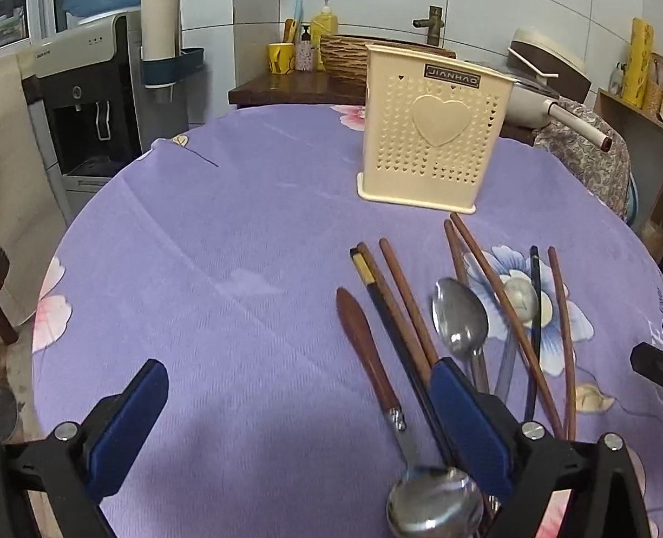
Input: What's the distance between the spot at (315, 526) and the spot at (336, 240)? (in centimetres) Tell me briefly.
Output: Measured point to point, the spot at (315, 526) and the spot at (336, 240) are 21.6 centimetres apart.
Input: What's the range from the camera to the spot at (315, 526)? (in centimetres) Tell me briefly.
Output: In this image, the depth of the spot at (315, 526) is roughly 12.2 centimetres.
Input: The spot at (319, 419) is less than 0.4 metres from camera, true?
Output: Yes
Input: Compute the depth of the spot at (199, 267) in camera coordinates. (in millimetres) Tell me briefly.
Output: The spot at (199, 267) is at a depth of 244 millimetres.
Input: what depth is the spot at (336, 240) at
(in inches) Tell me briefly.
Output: The spot at (336, 240) sits 11.1 inches from the camera.
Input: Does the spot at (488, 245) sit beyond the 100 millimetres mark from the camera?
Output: Yes
